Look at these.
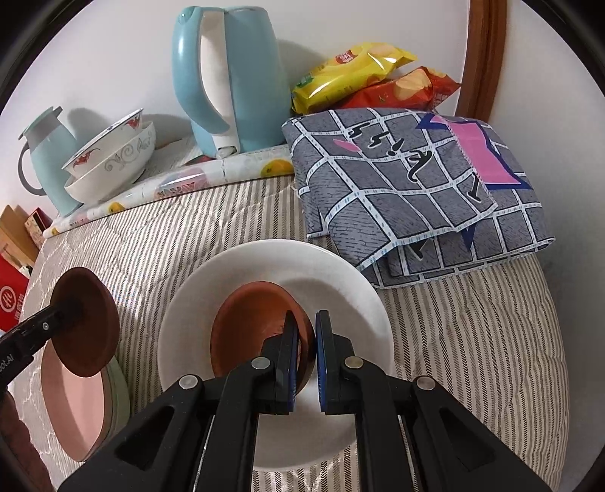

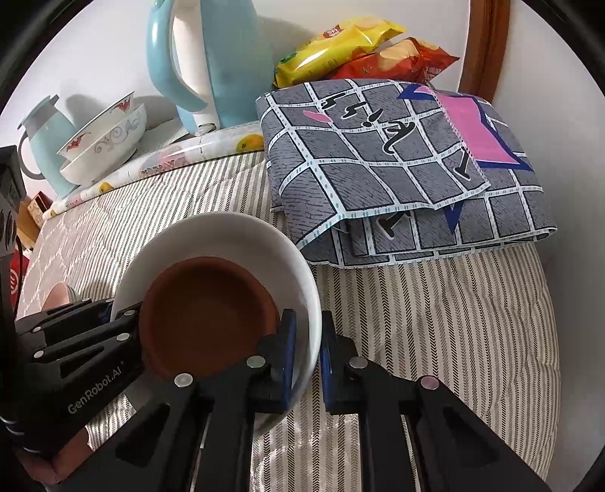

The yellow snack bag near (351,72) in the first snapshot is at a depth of 22.3 centimeters.
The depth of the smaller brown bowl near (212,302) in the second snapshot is 11.6 centimeters.
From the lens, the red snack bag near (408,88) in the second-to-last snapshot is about 18.2 centimeters away.
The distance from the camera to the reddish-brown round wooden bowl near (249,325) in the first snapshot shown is 12.6 centimeters.
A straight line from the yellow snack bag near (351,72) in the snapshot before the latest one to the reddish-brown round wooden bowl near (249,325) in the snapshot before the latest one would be 30.4 centimeters long.
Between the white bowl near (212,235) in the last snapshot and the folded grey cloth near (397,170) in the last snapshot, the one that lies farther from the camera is the folded grey cloth.
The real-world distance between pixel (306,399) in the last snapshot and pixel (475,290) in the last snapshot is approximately 14.7 centimeters.
